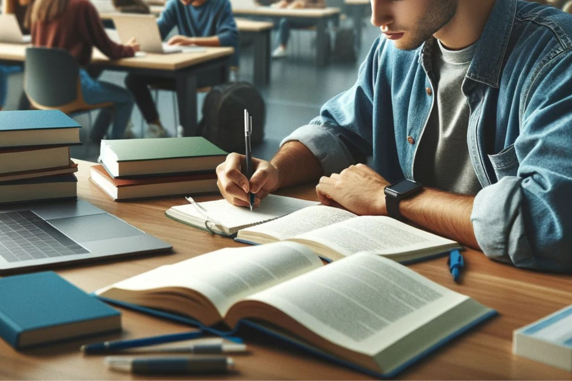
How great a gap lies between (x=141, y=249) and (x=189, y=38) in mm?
4199

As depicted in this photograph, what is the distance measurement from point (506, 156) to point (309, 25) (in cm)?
846

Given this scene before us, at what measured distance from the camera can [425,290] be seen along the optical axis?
91 cm

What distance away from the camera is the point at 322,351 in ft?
2.52

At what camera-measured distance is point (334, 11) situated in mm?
8898

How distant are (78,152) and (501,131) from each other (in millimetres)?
3844

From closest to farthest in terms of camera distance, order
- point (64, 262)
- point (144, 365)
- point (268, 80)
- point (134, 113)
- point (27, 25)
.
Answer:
point (144, 365) < point (64, 262) < point (27, 25) < point (134, 113) < point (268, 80)

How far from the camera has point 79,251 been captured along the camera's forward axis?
1.10 metres

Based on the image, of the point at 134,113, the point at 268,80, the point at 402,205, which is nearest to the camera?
the point at 402,205

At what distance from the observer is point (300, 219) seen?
1236 mm

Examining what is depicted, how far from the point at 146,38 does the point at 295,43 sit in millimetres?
6544

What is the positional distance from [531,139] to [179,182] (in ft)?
2.27

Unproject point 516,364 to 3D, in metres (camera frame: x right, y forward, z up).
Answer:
(0.25, 0.78, -0.19)

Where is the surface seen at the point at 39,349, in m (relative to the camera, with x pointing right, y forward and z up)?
(-0.28, 0.79, -0.18)

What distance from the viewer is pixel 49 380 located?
2.38 feet

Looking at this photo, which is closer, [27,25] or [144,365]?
[144,365]

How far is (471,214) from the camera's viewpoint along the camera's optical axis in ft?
3.81

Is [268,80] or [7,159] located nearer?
[7,159]

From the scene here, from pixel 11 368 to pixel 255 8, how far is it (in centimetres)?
882

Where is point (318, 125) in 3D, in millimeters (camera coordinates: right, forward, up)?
(79, 1713, 159)

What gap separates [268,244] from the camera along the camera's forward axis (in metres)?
1.00

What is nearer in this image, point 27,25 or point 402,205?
point 402,205

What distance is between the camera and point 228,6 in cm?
542
